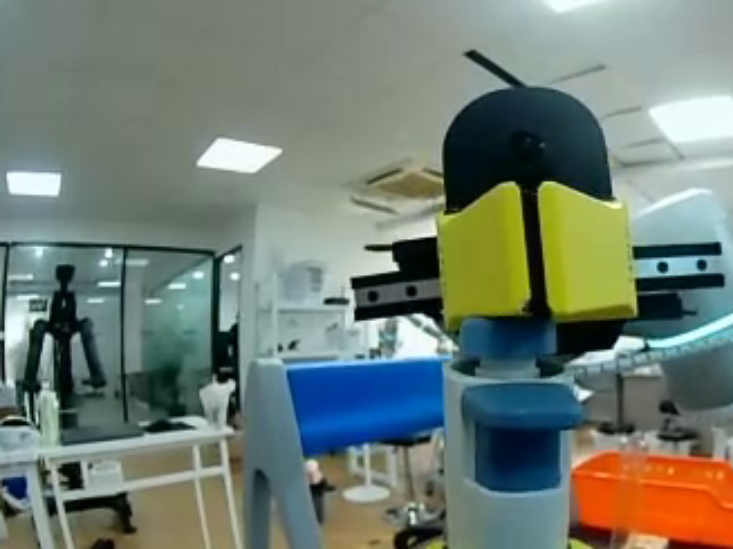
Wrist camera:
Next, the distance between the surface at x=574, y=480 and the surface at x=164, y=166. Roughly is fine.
The distance is about 4.3 m.
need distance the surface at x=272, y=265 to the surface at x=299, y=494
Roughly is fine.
Straight line: 4.9 m.
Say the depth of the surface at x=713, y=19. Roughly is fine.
Approximately 1.7 m.
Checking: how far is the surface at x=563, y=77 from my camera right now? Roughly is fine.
Estimated at 2.6 m.
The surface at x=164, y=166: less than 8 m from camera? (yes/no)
yes
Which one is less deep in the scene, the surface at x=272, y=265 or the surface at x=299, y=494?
Going with the surface at x=299, y=494.
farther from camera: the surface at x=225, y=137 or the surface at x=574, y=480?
Probably the surface at x=225, y=137.
